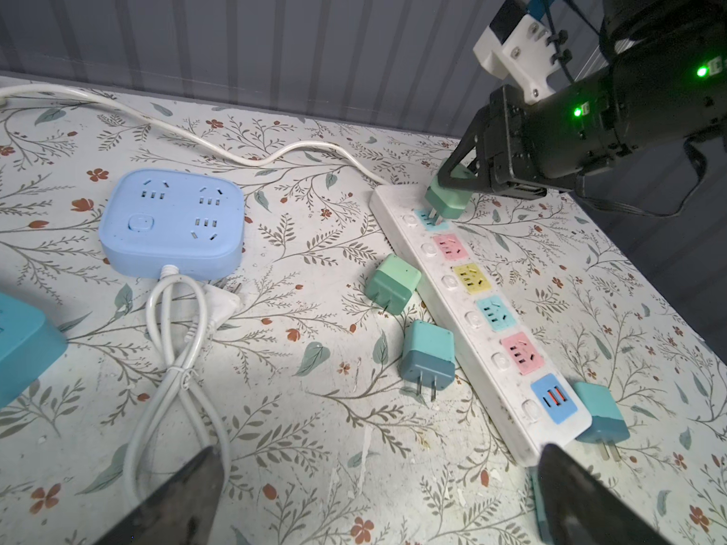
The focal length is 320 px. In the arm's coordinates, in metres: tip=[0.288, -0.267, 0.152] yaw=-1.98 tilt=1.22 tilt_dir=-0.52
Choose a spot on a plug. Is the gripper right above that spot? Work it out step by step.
Plug: pixel (446, 201)
Where the gripper would land: (306, 529)
Gap right in the image ≈ 0.095 m
Gap up in the image ≈ 0.253 m
Image right, in the arm's axes = (cos(yaw), sin(yaw)) = (cos(-1.98), sin(-1.98)) = (-0.398, -0.917)
Image up, in the arm's axes = (-sin(yaw), cos(yaw)) = (0.917, -0.398)
Move = gap right · image right + gap up · image up = 0.095 · (-0.398, -0.917) + 0.253 · (0.917, -0.398) = (0.194, -0.188) m
Goal = tip + move = (0.288, -0.267) + (0.194, -0.188) = (0.482, -0.455) m
Length of the move = √(0.194² + (-0.188)²) = 0.270 m
Lined up (within 0.02 m)? 0.270 ≥ 0.02, so no
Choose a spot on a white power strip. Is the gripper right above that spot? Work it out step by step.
White power strip: pixel (480, 314)
Where the gripper would land: (306, 529)
Gap right in the image ≈ 0.138 m
Gap up in the image ≈ 0.157 m
Image right, in the arm's axes = (cos(yaw), sin(yaw)) = (cos(-1.98), sin(-1.98)) = (-0.398, -0.917)
Image up, in the arm's axes = (-sin(yaw), cos(yaw)) = (0.917, -0.398)
Move = gap right · image right + gap up · image up = 0.138 · (-0.398, -0.917) + 0.157 · (0.917, -0.398) = (0.089, -0.189) m
Goal = tip + move = (0.288, -0.267) + (0.089, -0.189) = (0.377, -0.456) m
Length of the move = √(0.089² + (-0.189)²) = 0.209 m
Lined up (within 0.02 m)? 0.209 ≥ 0.02, so no
